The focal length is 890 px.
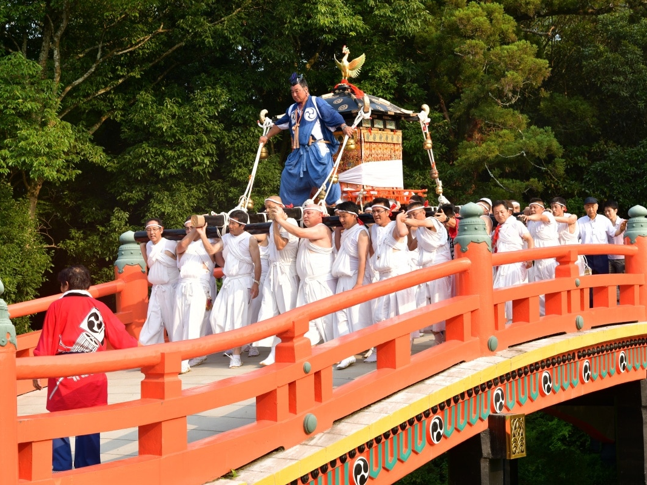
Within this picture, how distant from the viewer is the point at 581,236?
10.7 m

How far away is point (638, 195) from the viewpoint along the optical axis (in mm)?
19508

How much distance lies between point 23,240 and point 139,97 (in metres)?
4.11

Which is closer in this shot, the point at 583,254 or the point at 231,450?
the point at 231,450

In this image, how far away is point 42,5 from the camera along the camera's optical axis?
59.1 ft

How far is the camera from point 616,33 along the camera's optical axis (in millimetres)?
20601

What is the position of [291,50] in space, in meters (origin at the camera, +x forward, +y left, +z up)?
(20.48, 0.74, 4.46)

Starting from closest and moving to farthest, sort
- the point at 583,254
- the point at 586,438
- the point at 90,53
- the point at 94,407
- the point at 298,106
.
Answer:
the point at 94,407
the point at 583,254
the point at 298,106
the point at 586,438
the point at 90,53

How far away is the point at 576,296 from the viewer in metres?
8.05

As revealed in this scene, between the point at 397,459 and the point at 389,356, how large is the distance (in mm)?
679

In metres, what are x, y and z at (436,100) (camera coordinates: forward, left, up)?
(22.71, -2.91, 3.65)

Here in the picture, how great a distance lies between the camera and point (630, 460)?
8.92 metres

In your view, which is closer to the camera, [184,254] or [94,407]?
[94,407]

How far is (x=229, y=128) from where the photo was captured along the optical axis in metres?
20.4

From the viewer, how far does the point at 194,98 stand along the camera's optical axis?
1949 centimetres

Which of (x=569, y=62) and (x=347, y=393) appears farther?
(x=569, y=62)

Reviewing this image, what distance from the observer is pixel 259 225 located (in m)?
8.14

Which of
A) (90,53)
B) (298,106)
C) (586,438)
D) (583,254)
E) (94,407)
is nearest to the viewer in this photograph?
(94,407)

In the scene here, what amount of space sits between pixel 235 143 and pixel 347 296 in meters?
14.3

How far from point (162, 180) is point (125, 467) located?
1574 cm

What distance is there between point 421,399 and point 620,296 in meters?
3.94

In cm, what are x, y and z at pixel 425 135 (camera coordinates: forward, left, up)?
(1189, -138, 144)

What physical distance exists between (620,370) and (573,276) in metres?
1.31
